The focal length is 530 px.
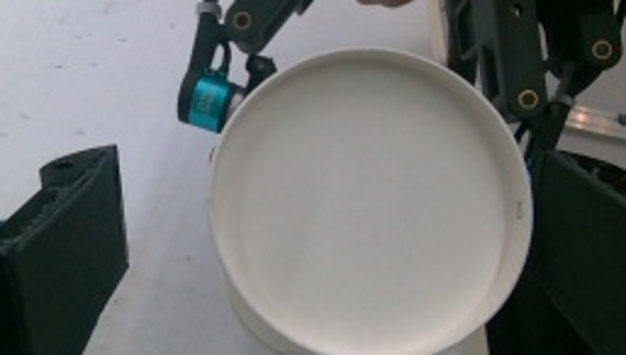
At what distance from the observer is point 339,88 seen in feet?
0.29

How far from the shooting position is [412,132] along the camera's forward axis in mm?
88

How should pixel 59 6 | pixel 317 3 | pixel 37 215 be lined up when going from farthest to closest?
pixel 317 3
pixel 59 6
pixel 37 215

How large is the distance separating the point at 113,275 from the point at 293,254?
3.7 cm

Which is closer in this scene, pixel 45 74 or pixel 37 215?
pixel 37 215

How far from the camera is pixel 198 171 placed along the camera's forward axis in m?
0.26

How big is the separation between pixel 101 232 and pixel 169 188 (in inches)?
6.57

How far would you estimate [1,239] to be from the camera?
6.8 centimetres

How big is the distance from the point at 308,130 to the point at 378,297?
0.096 ft

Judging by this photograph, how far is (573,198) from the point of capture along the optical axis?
91 millimetres

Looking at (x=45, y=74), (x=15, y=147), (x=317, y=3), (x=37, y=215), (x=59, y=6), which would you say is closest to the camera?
(x=37, y=215)

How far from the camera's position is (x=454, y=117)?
3.47 inches

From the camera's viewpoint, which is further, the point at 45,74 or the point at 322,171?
the point at 45,74

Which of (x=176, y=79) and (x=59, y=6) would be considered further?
(x=59, y=6)

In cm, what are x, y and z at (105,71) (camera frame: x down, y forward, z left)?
(-6.2, 29.8, 12.1)

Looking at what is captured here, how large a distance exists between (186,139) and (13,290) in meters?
0.21

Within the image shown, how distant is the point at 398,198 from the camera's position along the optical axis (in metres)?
0.09

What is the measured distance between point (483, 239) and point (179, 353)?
0.16m

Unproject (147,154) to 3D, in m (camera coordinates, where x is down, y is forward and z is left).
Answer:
(-0.012, 0.266, 0.085)

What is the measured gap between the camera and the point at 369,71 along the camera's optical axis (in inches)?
3.49

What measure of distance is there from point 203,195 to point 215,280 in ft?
0.15

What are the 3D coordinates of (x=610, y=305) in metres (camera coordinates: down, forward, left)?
(0.019, 0.082, -0.044)

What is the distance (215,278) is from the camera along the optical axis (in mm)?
229
